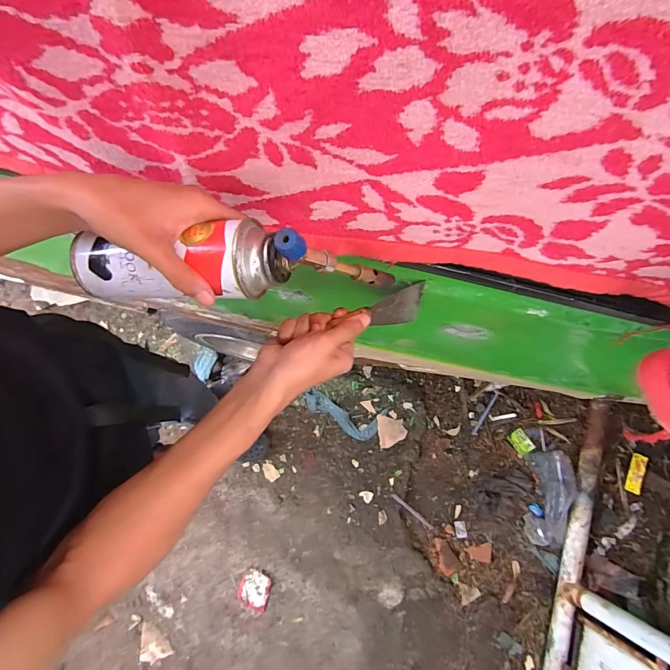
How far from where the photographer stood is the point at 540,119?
0.785 ft

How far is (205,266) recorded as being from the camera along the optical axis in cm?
30.8

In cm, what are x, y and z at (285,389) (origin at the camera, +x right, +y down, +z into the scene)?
(-4.7, 5.1, 36.2)

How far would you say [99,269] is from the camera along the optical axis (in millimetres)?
327

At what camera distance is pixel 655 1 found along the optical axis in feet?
0.582

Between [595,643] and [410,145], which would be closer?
[410,145]

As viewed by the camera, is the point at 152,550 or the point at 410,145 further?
the point at 152,550

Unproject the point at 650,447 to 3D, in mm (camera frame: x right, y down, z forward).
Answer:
(1015, 363, 1237)

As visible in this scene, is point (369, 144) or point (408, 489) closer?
point (369, 144)

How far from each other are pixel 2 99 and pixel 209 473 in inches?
14.15

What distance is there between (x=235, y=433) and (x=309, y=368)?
90mm

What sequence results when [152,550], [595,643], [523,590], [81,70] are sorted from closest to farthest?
[81,70], [152,550], [595,643], [523,590]

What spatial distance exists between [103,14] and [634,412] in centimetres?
153.6

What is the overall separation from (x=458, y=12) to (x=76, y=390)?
0.437 meters

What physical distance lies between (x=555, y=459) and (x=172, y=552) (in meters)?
1.265

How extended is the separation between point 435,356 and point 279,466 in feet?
2.545

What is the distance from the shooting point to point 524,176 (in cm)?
28.2

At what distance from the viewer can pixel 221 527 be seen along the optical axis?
1217 mm

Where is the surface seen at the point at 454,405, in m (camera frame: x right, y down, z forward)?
(0.414, 0.245, 1.332)

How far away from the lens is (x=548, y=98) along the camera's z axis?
0.745 ft

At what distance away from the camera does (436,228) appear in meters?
0.355

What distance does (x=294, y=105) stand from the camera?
0.882 ft

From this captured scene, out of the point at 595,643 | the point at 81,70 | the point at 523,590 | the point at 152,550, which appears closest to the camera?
the point at 81,70
